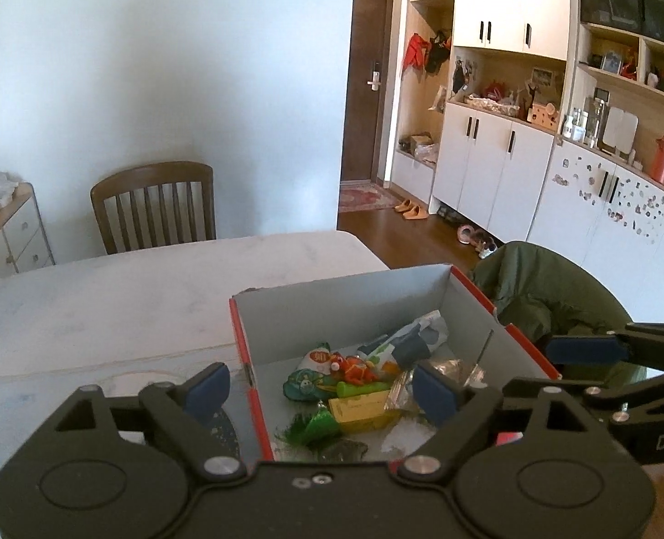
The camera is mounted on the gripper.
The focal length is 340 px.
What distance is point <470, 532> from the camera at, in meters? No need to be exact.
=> 0.04 meters
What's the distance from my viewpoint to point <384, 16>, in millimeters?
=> 2247 millimeters
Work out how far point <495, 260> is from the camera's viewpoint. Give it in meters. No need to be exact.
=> 0.70 meters
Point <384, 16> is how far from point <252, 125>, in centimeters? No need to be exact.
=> 211 centimeters
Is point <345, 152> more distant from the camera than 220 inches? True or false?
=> false
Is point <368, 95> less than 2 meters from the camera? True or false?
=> false
